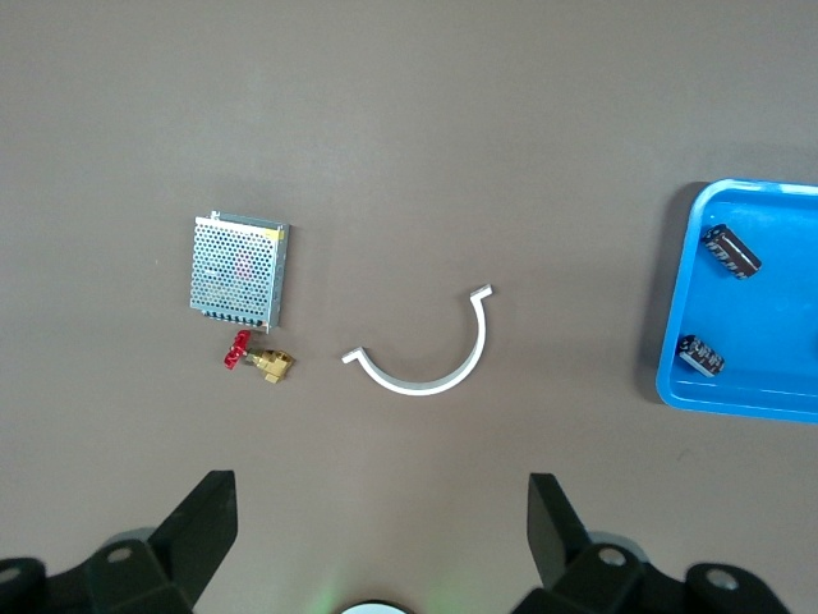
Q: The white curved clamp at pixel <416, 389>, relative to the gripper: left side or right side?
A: right
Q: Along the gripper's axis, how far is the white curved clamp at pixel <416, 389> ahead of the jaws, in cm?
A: 44.3 centimeters
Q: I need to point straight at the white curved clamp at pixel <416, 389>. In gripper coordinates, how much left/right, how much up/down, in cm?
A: 1.3 centimeters right; 7.2 centimeters down
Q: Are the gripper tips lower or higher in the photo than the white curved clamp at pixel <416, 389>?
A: lower
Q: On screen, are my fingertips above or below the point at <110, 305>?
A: below
